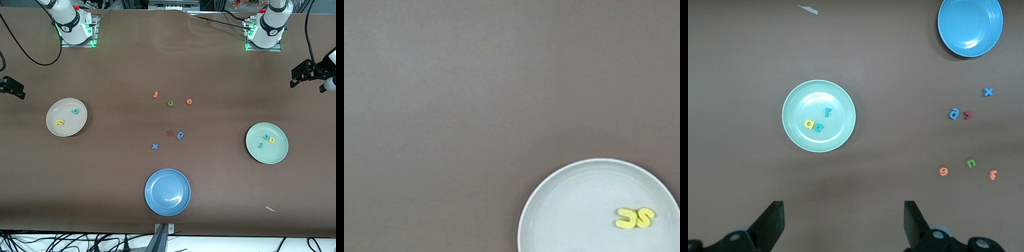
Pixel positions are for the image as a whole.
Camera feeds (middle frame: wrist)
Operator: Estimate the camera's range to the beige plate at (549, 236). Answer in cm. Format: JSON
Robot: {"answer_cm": 54.9}
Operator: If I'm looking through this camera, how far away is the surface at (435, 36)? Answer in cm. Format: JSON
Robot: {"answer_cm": 56.9}
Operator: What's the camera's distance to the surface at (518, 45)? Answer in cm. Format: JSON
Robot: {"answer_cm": 55.0}
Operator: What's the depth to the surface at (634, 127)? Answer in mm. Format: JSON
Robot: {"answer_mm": 527}
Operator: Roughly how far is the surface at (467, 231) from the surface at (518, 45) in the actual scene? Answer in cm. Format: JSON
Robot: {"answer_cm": 23.3}
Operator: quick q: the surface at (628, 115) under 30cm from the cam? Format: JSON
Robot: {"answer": false}
